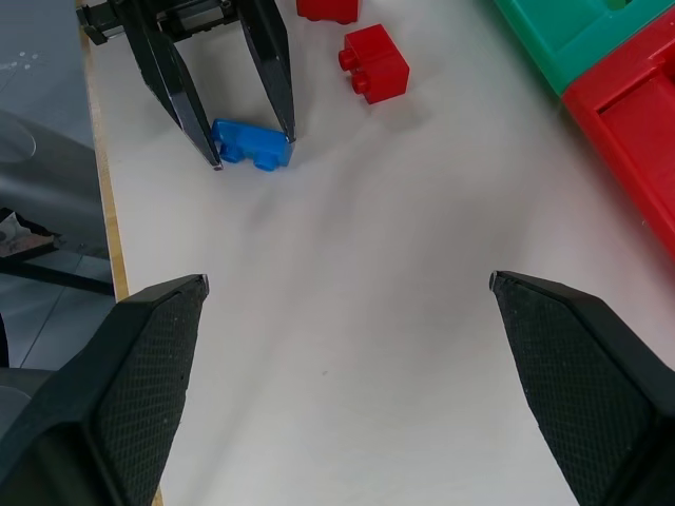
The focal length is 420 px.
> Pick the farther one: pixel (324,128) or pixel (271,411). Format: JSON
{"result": "pixel (324,128)"}
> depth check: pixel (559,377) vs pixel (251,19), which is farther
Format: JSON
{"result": "pixel (251,19)"}
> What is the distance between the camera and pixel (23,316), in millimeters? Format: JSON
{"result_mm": 817}
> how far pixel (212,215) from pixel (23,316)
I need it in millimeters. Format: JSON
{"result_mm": 858}
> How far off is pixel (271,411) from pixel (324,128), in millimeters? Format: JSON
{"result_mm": 126}
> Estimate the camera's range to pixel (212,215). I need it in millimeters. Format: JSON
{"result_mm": 180}
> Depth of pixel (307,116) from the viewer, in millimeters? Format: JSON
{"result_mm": 198}
